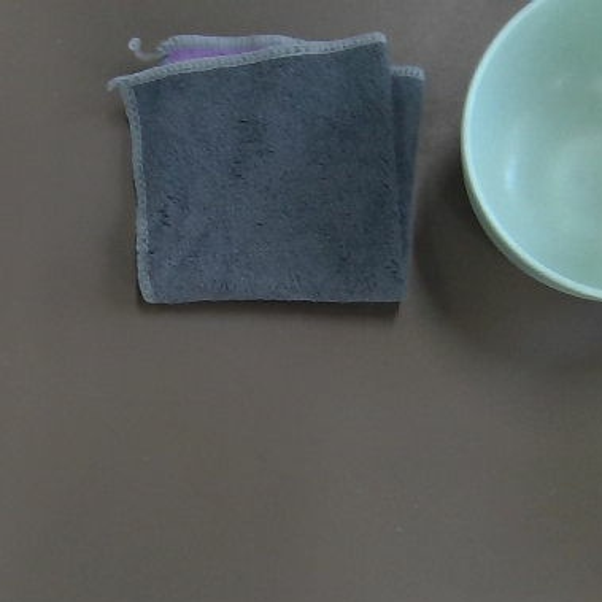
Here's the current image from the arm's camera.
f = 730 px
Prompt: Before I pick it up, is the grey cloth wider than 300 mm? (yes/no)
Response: no

